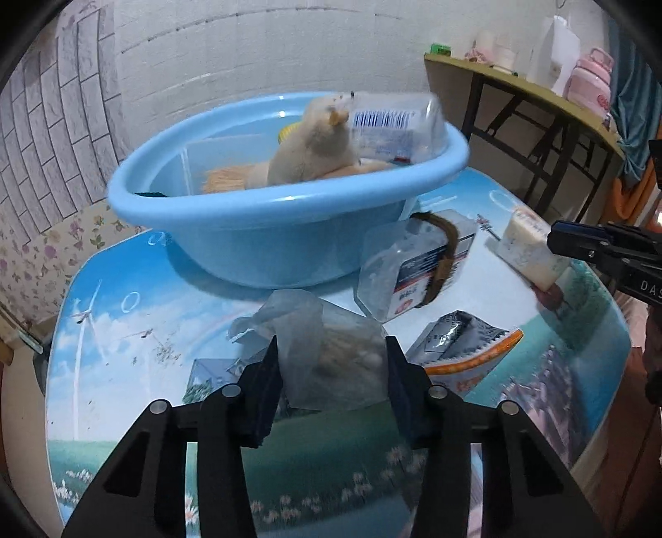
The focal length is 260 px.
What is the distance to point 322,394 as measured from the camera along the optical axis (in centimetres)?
11.1

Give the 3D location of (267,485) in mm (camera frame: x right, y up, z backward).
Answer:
(-32, -103, -91)

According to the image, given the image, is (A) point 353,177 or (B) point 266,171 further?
(B) point 266,171

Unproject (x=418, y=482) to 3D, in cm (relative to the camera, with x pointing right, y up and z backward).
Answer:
(4.3, -10.3, -9.0)

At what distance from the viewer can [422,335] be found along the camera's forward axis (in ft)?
0.487

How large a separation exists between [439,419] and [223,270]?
0.131 metres

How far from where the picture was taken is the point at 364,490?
90 mm

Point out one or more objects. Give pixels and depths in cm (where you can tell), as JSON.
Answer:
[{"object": "clear bottle", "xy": [393, 124]}, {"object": "blue basin", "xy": [265, 232]}, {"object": "printed table", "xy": [124, 315], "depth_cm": 15.4}, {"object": "plush toy", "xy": [315, 149], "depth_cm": 8.7}, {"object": "thin bag", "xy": [331, 360], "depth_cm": 10.8}]

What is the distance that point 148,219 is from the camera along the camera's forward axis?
0.250 feet

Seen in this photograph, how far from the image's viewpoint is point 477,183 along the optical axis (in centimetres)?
29.6

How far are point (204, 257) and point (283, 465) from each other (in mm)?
119

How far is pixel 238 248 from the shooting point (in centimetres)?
11.4

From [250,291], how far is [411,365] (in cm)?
12.0

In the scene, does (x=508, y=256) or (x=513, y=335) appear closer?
(x=513, y=335)

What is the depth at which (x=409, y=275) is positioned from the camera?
0.412 ft

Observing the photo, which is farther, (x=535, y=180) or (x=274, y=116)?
(x=535, y=180)

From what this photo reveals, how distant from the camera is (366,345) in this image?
0.111 meters

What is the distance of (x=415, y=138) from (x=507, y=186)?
160.9 cm
